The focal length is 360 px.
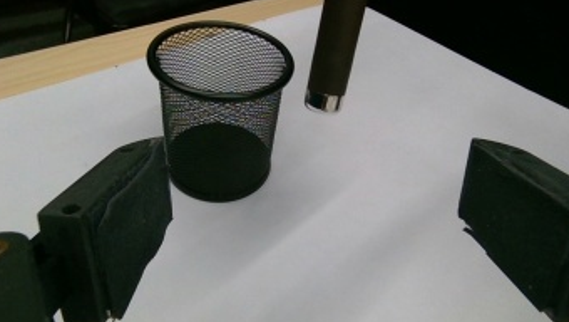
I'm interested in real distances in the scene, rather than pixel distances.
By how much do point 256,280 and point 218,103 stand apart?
0.114m

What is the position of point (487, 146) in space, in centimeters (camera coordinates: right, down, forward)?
(5.3, -0.4, 9.3)

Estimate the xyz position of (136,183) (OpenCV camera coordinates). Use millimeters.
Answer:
(-32, 5, 80)

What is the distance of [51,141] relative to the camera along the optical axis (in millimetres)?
288

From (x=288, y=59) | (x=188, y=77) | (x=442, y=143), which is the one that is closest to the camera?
(x=288, y=59)

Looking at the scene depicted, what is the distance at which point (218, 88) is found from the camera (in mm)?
287

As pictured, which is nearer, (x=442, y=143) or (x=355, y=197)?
(x=355, y=197)

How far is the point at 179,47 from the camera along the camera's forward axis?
0.827 ft

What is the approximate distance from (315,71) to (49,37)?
5.609ft

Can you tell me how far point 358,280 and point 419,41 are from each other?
1.309 ft

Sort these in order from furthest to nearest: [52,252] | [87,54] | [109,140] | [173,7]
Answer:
[173,7], [87,54], [109,140], [52,252]

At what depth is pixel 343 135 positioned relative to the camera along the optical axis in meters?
0.345

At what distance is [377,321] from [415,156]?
0.167 m

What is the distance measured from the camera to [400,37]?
0.515 metres

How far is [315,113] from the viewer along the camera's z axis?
14.31 inches

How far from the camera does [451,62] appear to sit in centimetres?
48.4

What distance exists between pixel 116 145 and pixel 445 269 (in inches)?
10.66

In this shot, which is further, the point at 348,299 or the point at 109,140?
the point at 109,140

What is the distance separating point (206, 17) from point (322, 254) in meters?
0.397

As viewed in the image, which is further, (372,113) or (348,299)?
(372,113)

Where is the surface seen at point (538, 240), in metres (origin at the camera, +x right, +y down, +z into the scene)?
(0.054, 0.017, 0.075)

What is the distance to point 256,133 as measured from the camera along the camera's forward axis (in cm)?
23.6

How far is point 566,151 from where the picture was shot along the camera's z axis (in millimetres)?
380
